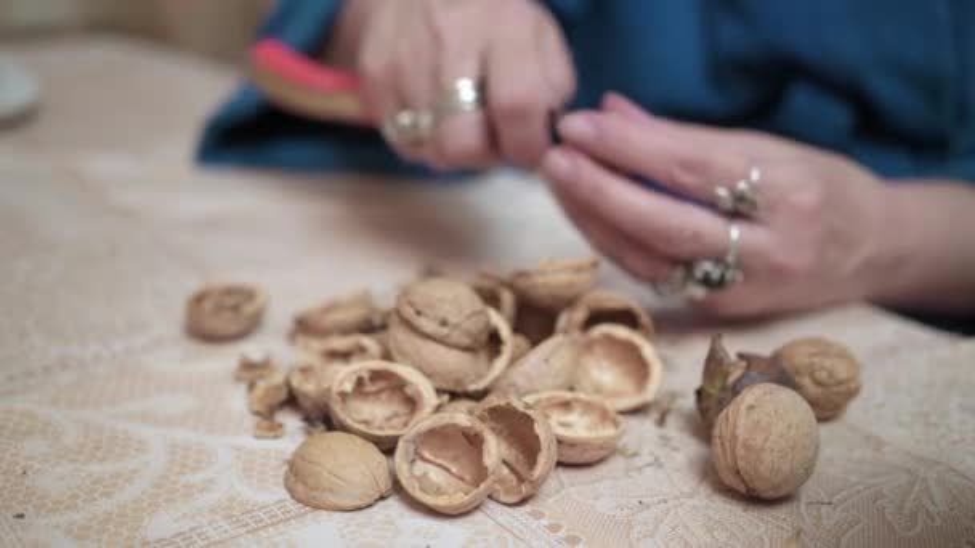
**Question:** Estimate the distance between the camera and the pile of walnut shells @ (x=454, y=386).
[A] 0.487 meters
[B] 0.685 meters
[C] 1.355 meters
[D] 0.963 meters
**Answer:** [A] 0.487 meters

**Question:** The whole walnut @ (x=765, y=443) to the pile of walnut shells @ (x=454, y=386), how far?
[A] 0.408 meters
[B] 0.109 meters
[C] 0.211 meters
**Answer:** [B] 0.109 meters

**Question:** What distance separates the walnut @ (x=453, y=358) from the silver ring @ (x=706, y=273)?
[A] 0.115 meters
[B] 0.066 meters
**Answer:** [A] 0.115 meters

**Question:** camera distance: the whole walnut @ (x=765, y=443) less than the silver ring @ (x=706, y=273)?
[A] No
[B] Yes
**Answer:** [B] Yes

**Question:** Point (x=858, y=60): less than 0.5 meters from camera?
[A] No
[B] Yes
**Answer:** [A] No

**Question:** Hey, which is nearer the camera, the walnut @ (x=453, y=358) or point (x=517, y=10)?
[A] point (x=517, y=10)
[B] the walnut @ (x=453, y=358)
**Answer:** [B] the walnut @ (x=453, y=358)

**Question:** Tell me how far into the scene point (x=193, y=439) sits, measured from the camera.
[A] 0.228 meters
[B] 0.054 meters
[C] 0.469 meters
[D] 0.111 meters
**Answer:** [C] 0.469 meters

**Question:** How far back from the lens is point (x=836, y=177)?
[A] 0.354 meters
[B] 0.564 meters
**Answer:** [B] 0.564 meters

